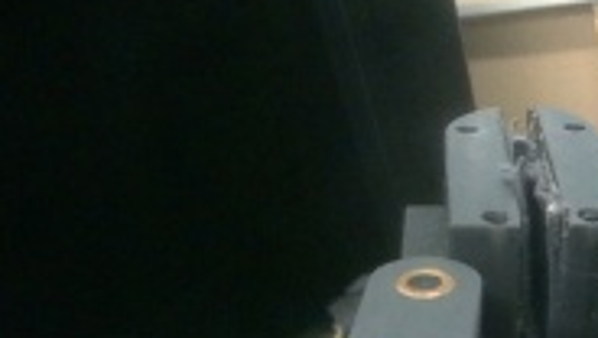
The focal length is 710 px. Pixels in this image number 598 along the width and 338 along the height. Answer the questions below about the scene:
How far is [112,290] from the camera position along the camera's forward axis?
1352mm

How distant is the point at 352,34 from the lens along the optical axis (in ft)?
4.964

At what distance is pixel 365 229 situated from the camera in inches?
68.78

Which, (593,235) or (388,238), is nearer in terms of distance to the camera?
(593,235)

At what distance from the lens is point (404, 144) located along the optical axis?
159.1cm

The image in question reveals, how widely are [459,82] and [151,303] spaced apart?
0.752 metres

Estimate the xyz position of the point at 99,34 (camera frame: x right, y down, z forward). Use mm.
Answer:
(-329, -232, 1287)

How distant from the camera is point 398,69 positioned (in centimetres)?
152.1

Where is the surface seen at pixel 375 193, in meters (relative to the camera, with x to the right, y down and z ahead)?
(0.184, 0.056, 1.666)

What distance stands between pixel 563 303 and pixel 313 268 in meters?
1.596

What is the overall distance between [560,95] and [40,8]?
1.150 metres

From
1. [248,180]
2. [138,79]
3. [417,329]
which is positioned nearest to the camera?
[417,329]

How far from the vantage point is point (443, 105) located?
1.529 meters

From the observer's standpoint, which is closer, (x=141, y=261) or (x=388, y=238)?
(x=141, y=261)

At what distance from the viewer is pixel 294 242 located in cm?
161.1

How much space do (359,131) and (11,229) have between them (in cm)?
70.7

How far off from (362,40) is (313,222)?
1.400ft

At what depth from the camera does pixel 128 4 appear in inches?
51.67

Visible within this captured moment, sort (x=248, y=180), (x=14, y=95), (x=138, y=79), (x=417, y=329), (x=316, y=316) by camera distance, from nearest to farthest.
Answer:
(x=417, y=329) < (x=14, y=95) < (x=138, y=79) < (x=248, y=180) < (x=316, y=316)

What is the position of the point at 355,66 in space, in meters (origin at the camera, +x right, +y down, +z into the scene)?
(0.126, -0.221, 1.523)

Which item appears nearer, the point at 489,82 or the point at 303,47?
the point at 303,47

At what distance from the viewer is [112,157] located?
4.349 ft

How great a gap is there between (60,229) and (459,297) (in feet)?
4.202
